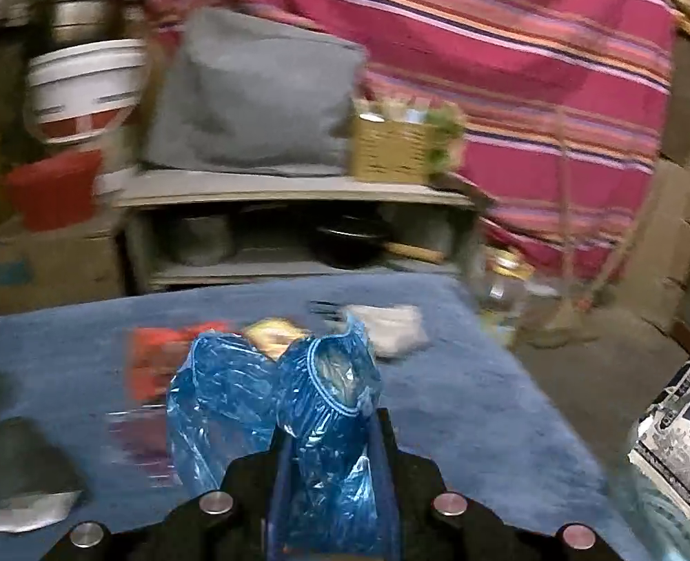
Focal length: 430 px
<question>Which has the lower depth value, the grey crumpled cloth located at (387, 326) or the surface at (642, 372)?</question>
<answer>Between the grey crumpled cloth located at (387, 326) and the surface at (642, 372), the one that comes first in depth is the grey crumpled cloth located at (387, 326).</answer>
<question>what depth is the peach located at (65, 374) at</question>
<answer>I can't answer that: there isn't a peach in the photo.</answer>
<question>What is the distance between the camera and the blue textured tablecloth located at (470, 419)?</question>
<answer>The distance between the lens and the blue textured tablecloth located at (470, 419) is 13.6 in.</answer>
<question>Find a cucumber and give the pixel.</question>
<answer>I don't see a cucumber.</answer>
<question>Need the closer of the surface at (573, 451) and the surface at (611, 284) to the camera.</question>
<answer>Of the surface at (573, 451) and the surface at (611, 284), the shallower in depth is the surface at (573, 451).</answer>
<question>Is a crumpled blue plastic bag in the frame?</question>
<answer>Yes</answer>
